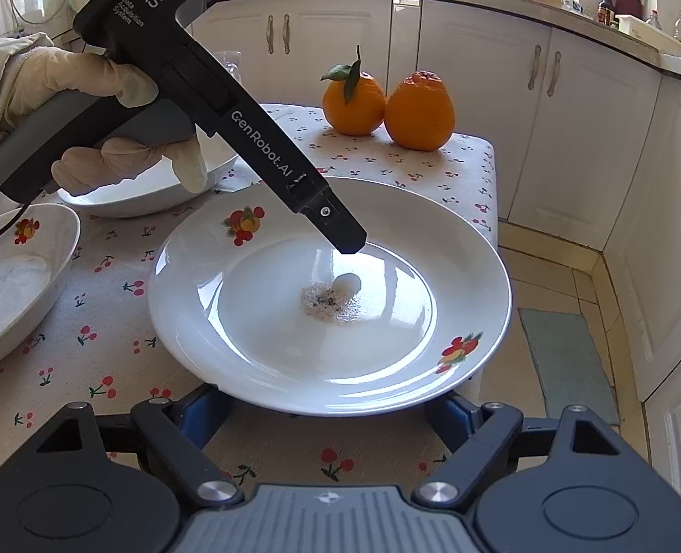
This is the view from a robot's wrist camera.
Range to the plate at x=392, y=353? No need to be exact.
0.16 meters
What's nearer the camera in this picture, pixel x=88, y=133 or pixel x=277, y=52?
pixel x=88, y=133
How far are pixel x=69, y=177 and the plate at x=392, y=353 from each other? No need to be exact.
0.17 meters
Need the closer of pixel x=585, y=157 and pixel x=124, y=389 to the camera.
pixel x=124, y=389
